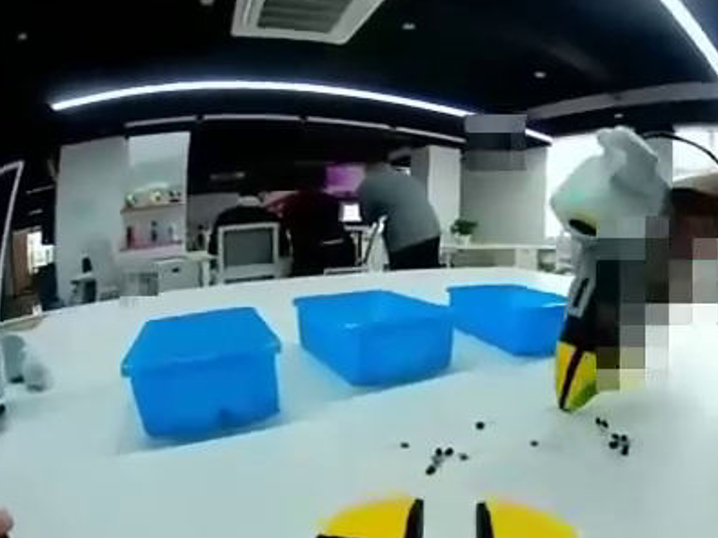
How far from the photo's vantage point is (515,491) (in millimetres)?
159

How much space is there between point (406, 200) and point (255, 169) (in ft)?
9.62

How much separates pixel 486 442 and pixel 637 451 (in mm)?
101

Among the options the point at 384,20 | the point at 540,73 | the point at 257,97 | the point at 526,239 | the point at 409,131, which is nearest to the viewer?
the point at 384,20

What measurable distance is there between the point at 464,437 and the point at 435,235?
8.001 feet

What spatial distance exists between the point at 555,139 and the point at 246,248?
13.688 ft

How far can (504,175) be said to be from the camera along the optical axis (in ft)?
16.20

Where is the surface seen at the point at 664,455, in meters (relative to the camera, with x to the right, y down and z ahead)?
(0.185, 0.111, 0.159)

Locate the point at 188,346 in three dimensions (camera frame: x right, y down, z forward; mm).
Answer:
(-188, 75, 380)

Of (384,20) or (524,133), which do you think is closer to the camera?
(384,20)

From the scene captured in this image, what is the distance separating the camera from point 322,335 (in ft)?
1.22

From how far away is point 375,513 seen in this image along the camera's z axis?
3.46 inches

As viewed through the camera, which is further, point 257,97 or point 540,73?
point 257,97

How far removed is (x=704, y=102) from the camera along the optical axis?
270.5cm

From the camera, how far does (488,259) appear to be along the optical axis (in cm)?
426.6

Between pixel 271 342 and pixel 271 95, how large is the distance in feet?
14.96

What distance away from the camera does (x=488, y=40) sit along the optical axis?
2715 mm

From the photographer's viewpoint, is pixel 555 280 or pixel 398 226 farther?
pixel 398 226

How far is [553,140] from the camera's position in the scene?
450.4cm

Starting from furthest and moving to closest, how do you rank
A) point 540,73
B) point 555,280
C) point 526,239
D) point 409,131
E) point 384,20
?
1. point 409,131
2. point 526,239
3. point 540,73
4. point 384,20
5. point 555,280

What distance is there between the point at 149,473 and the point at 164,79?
4.00 metres

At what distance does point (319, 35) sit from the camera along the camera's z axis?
254.6 cm

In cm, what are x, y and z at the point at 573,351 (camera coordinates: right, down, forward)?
(15.6, 5.8, 24.3)
